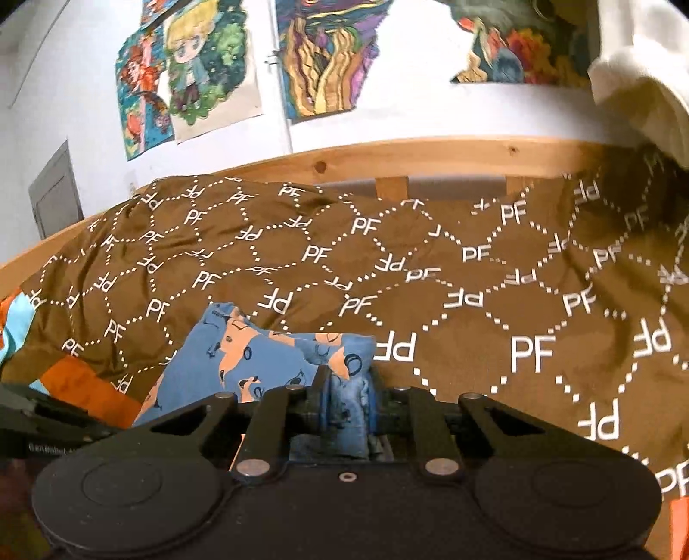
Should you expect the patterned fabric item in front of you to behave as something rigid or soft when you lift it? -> Soft
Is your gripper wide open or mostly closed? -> Mostly closed
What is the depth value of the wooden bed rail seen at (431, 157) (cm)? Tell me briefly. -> The distance from the camera to the wooden bed rail seen at (431, 157) is 40 cm.
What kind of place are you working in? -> A bedroom, at a bed
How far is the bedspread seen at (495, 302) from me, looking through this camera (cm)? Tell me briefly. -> Measured from the camera, the bedspread seen at (495, 302) is 24 cm away.
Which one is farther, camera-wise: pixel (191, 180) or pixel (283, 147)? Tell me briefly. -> Between pixel (191, 180) and pixel (283, 147), the one lying at greater depth is pixel (283, 147).
